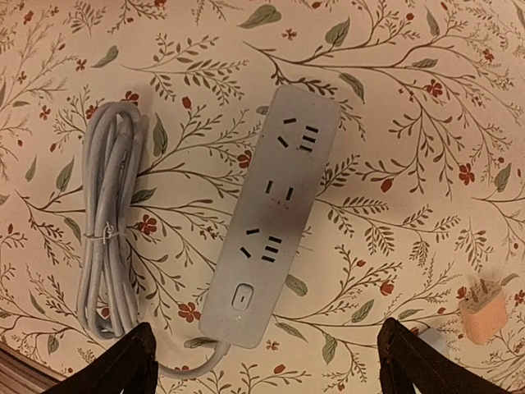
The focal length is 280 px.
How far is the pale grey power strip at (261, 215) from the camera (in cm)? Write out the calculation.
True size ≈ 4.2 cm
Endpoints: (236, 207), (303, 229)
Size in the image = √((303 − 236)² + (229 − 207)²) = 71 px
Distance from the camera = focal length × true size / size in the image = 280 × 4.2 / 71 = 16.6 cm
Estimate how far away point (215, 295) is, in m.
0.169
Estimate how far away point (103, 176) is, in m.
0.151
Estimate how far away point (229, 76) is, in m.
0.190
